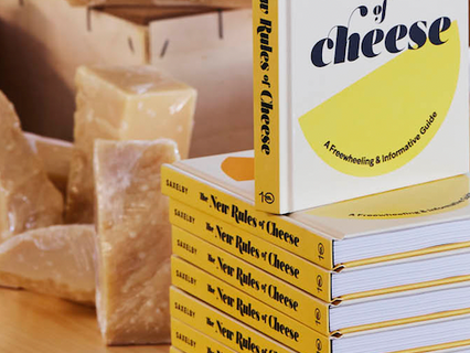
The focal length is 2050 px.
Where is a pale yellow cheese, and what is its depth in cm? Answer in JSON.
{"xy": [131, 239], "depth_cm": 141.0}
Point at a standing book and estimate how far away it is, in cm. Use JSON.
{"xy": [358, 17], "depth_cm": 118.3}
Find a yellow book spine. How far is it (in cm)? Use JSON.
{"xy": [266, 36], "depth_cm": 116.7}
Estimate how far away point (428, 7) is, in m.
1.215
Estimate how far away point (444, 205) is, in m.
1.189
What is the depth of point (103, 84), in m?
1.555
